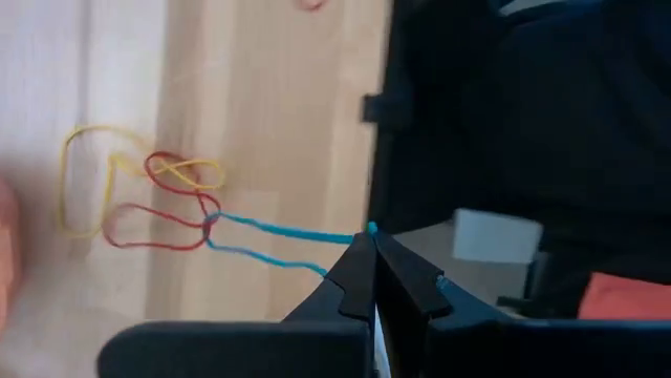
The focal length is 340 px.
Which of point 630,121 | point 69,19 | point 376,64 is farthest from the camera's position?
point 630,121

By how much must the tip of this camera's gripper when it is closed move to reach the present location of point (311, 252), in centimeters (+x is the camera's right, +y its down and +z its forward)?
(-3.5, 3.7, 20.7)

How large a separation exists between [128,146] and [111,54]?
0.204 feet

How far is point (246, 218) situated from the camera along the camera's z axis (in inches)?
11.18

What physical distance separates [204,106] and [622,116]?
0.58 metres

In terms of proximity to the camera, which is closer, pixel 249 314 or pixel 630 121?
pixel 249 314

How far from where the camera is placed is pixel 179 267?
0.26 metres

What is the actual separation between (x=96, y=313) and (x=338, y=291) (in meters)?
0.25

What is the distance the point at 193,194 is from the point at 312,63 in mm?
150

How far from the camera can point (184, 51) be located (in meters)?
0.25

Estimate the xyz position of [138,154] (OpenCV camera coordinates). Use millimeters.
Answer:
(-143, -27, 241)

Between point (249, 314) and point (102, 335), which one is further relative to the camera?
point (249, 314)

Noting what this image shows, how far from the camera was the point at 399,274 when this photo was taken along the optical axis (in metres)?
0.07

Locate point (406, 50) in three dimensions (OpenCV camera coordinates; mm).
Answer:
(69, -142, 341)

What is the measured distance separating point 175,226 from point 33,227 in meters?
0.08

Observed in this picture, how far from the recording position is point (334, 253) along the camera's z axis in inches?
12.94

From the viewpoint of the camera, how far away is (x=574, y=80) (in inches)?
21.09

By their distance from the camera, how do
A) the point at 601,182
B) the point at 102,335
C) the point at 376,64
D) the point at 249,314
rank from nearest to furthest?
the point at 102,335
the point at 249,314
the point at 376,64
the point at 601,182

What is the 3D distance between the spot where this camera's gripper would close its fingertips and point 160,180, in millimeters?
201

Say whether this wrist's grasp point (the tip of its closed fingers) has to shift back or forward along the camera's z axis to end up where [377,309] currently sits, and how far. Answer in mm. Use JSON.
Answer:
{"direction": "back", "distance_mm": 21}

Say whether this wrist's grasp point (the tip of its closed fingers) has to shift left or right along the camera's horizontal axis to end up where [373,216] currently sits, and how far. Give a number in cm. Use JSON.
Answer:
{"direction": "right", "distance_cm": 2.6}

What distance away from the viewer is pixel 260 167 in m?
0.28

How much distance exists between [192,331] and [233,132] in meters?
0.25

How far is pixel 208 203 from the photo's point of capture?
26.8 cm

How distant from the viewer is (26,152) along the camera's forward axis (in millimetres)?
212

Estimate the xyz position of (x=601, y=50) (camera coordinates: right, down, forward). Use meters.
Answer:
(0.400, -0.215, 0.511)

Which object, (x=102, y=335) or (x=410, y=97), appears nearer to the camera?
(x=102, y=335)
